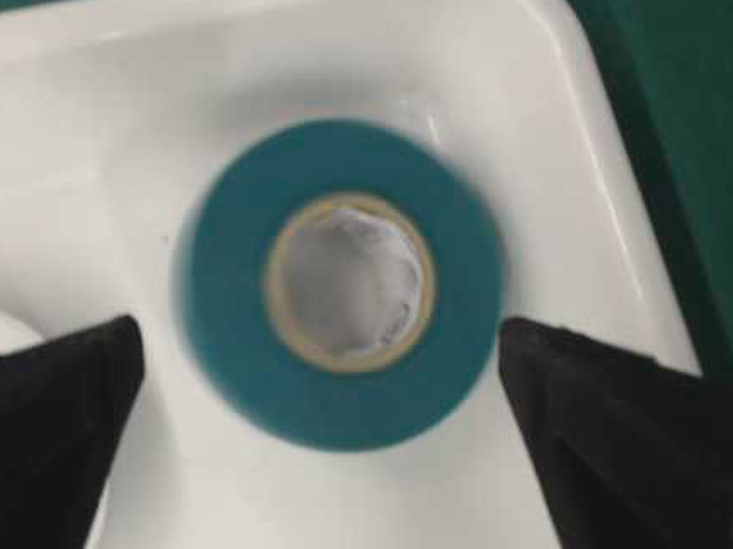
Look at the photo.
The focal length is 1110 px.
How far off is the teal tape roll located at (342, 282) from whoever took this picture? 257 mm
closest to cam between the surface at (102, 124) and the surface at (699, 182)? the surface at (102, 124)
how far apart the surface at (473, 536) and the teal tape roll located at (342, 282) 66 mm
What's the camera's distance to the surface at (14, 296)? 238 mm
